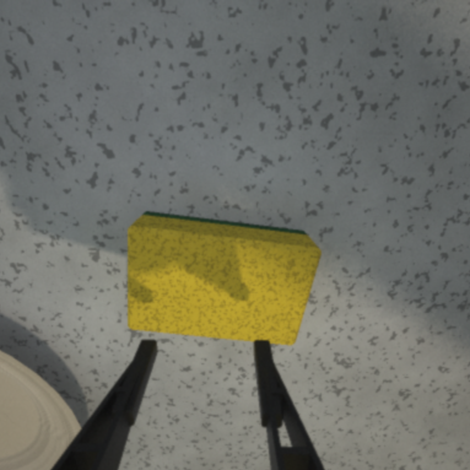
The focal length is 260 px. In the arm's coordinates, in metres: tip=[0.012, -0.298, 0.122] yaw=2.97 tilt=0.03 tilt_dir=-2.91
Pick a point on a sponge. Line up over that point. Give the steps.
Sponge: pixel (219, 277)
Where the gripper would land: (208, 307)
Offset right in the image ≈ 0.005 m
Offset up in the image ≈ 0.016 m
Image right, in the arm's axes = (cos(yaw), sin(yaw)) = (cos(2.97), sin(2.97)) = (-0.985, 0.171)
Image up, in the arm's axes = (-sin(yaw), cos(yaw)) = (-0.171, -0.985)
Move = offset right * image right + offset up * image up = 0.005 * (-0.985, 0.171) + 0.016 * (-0.171, -0.985) = (-0.008, -0.015) m
New position = tip + move = (0.012, -0.298) + (-0.008, -0.015) = (0.004, -0.313) m
Distance to move = sqrt((-0.008)^2 + (-0.015)^2) = 0.017 m
Lined up already (within 0.02 m)? 0.017 < 0.02, so yes
